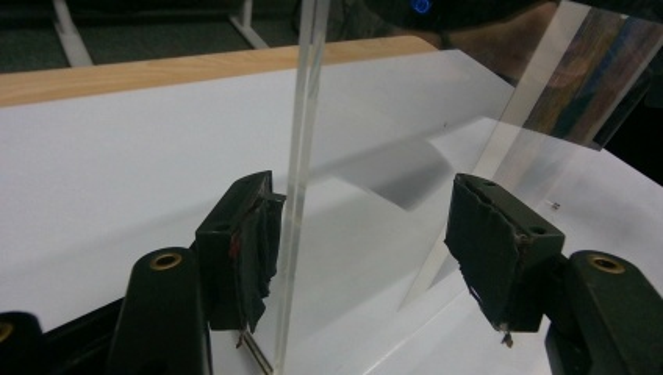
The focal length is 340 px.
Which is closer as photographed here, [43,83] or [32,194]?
[32,194]

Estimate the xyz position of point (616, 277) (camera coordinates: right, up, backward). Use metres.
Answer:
(0.051, -0.016, -0.060)

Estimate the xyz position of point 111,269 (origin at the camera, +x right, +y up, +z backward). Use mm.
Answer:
(-130, -48, -199)

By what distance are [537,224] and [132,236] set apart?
22.5 centimetres

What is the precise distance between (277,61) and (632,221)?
18.02 inches

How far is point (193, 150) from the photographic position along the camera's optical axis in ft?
0.921

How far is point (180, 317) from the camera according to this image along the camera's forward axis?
53mm

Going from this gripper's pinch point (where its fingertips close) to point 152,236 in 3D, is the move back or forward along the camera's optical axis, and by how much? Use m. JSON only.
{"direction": "forward", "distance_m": 0.108}

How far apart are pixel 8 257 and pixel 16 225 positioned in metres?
0.022

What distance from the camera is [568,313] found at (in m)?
0.063

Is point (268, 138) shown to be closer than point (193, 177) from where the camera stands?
No

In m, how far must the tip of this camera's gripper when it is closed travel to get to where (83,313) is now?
0.172

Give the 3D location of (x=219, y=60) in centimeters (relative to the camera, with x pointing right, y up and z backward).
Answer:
(-13.7, 15.7, -41.4)

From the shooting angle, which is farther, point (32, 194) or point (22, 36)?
point (22, 36)

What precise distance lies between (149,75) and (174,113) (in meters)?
0.092

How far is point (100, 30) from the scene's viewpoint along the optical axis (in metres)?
1.475

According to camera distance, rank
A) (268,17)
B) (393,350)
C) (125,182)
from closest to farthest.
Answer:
1. (393,350)
2. (125,182)
3. (268,17)

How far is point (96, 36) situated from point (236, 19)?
0.675m

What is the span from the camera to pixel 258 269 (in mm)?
83

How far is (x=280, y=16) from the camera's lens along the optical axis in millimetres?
2043

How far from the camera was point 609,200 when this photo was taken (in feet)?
1.278

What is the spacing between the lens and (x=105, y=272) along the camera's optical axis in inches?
7.78

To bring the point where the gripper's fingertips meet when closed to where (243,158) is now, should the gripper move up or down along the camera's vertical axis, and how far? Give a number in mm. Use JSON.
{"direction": "up", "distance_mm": 27}

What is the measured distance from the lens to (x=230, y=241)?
70mm

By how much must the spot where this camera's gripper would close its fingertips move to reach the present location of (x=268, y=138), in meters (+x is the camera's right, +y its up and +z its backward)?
(-0.069, 0.048, -0.202)

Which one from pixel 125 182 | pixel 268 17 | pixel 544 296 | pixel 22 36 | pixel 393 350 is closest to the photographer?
pixel 544 296

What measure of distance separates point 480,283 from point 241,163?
0.233m
